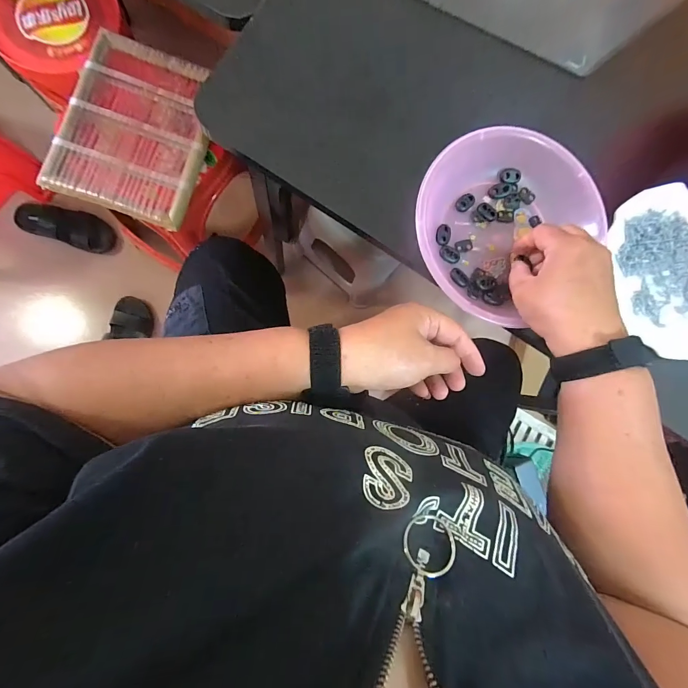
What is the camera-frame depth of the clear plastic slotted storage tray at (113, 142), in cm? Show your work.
Edge pixels: (164, 52), (106, 207)
Actual size across the line of sight ≈ 28.9 cm
Size in pixels = √((164 − 106)² + (207 − 52)²) = 165 px
Focal length ≈ 350 px
Depth = focal length × actual size / size in pixels = 350 × 28.9 / 165 = 61.3 cm
